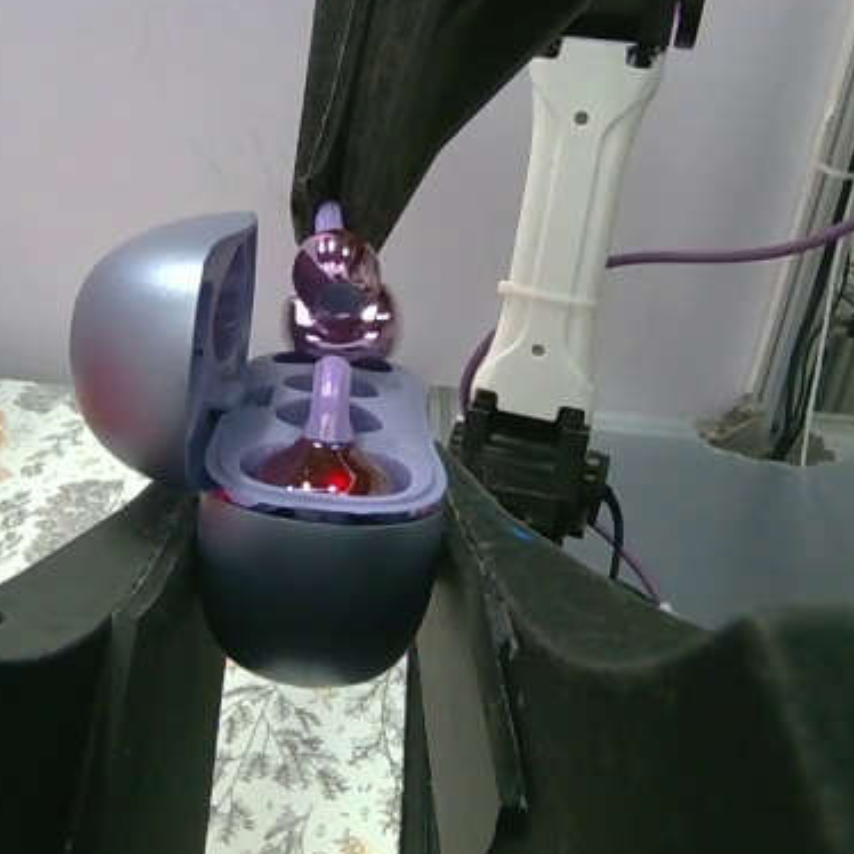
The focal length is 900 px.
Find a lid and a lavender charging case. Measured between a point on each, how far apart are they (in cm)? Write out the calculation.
Lid: pixel (163, 304), depth ≈ 9.0 cm
Lavender charging case: pixel (316, 578), depth ≈ 8.9 cm
Offset in the image plane ≈ 3.1 cm
Depth offset = 9.0 - 8.9 = 0.1 cm
Distance = sqrt(offset in the image plane^2 + depth offset^2) = sqrt(3.1^2 + 0.1^2) = 3.1 cm
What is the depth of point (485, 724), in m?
0.080
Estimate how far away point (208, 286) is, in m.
0.096
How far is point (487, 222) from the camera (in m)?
0.765
